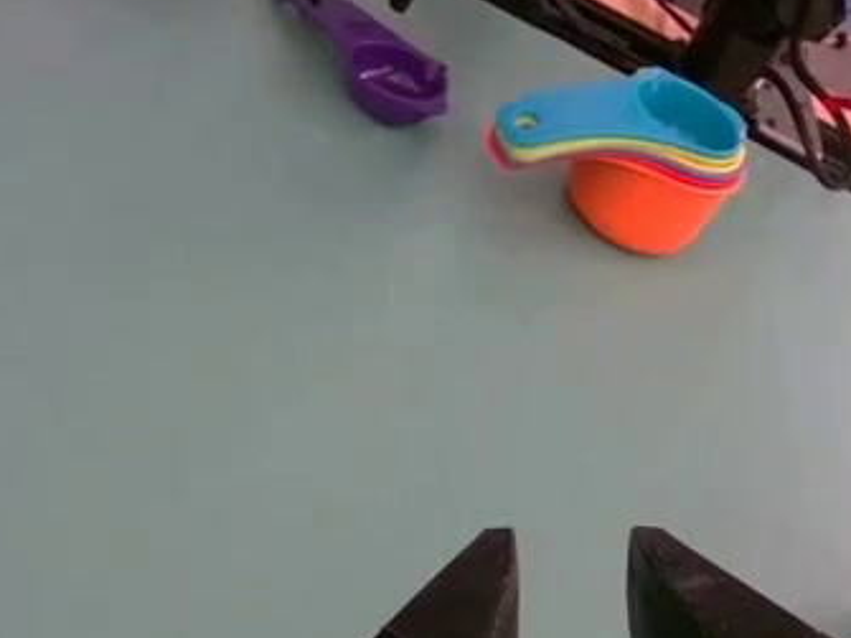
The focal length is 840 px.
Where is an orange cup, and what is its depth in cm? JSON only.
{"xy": [649, 212], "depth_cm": 41.5}
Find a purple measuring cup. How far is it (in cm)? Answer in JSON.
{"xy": [395, 77], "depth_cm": 43.5}
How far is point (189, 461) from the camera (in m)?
0.277
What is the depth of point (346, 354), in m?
0.329
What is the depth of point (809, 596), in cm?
35.1
